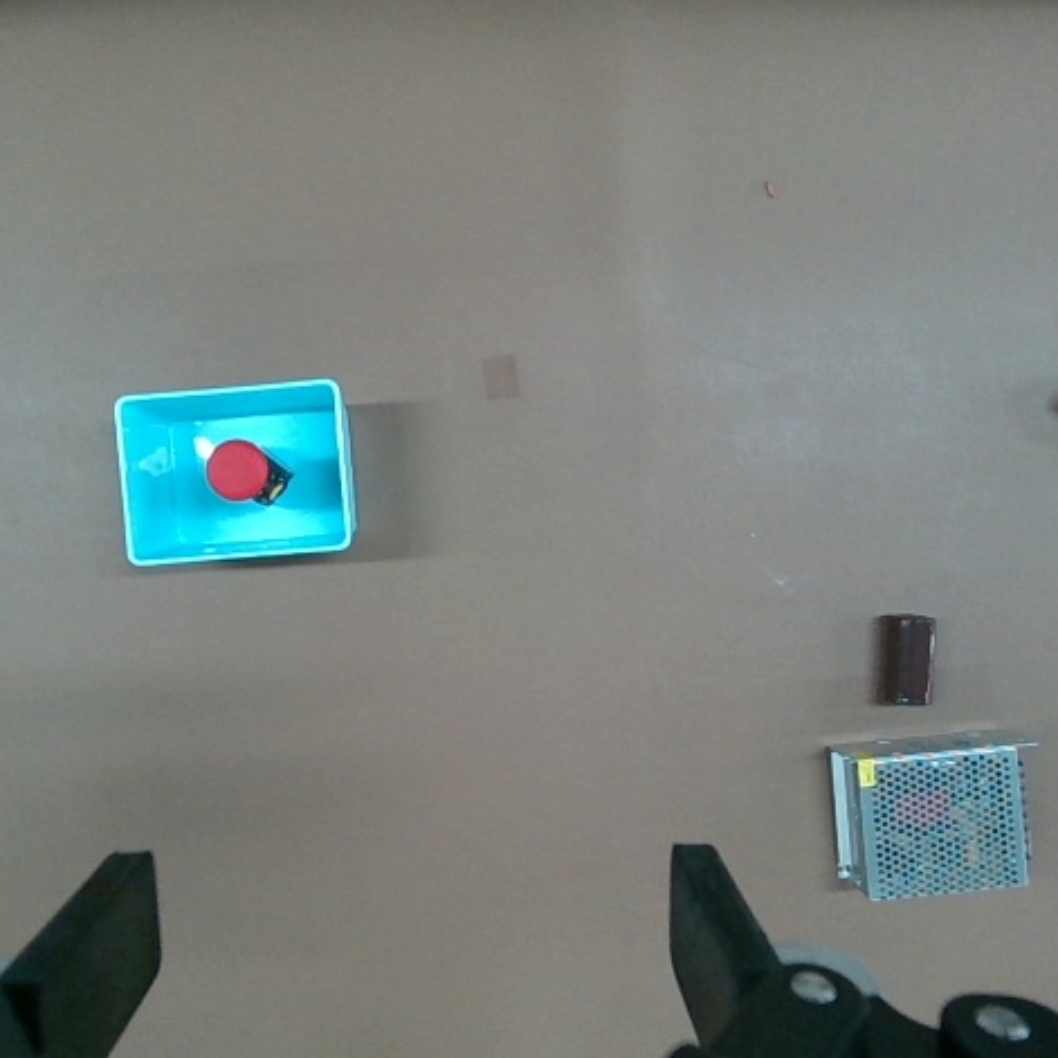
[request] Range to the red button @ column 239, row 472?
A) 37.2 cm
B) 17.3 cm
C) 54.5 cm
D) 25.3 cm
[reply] C)
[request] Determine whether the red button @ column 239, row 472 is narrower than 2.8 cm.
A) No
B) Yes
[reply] A)
